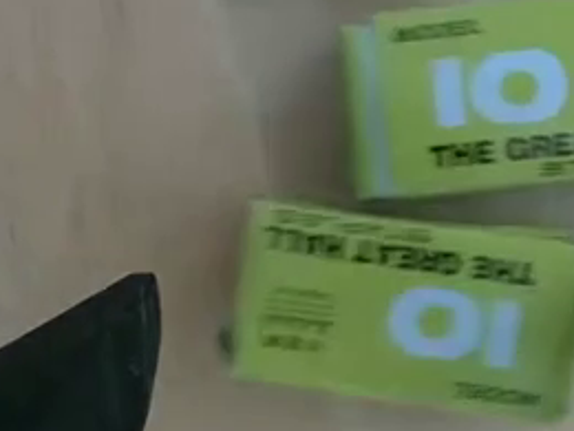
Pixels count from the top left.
camera depth of the surface at (173, 43)	12 cm
the surface at (281, 62) distance to camera	12 cm
the surface at (279, 418) vs the surface at (462, 47) farther	The surface at (279, 418)
